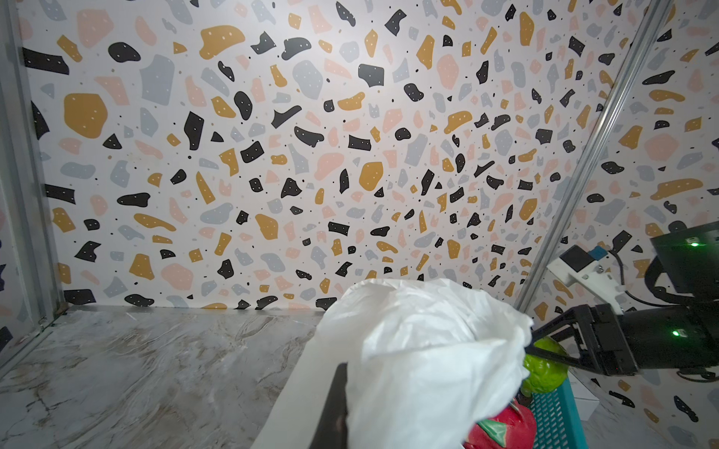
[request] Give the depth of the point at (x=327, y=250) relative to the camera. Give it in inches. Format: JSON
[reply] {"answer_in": 24.1}
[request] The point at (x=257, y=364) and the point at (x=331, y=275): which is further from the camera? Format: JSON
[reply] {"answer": "point at (x=331, y=275)"}
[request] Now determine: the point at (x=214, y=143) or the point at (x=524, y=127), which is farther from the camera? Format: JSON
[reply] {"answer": "point at (x=524, y=127)"}
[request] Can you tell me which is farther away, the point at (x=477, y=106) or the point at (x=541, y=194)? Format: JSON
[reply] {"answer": "point at (x=541, y=194)"}
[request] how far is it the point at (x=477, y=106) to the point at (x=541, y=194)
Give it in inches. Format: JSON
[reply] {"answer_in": 13.3}
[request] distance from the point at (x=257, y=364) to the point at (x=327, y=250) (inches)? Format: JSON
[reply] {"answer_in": 10.5}
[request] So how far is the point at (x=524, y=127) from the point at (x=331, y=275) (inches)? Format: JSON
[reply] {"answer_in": 23.9}
